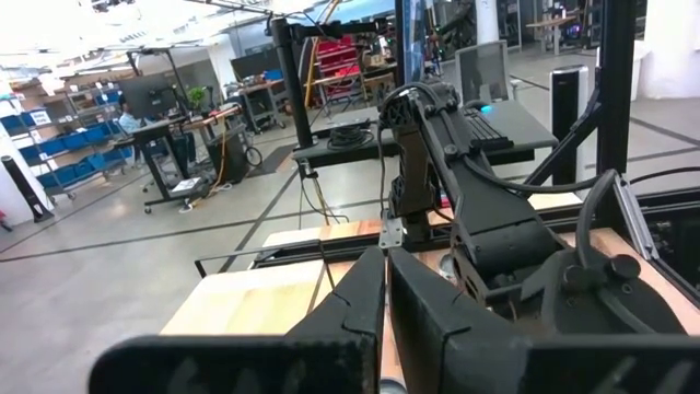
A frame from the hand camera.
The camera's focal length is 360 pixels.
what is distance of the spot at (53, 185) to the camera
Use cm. 498cm.
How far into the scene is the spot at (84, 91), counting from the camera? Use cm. 491cm.
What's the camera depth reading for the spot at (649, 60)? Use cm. 367cm.
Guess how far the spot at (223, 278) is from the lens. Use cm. 53cm.
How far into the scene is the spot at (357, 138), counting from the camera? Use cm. 114cm.
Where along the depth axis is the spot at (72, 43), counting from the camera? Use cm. 471cm.
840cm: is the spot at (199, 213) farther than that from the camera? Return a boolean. False
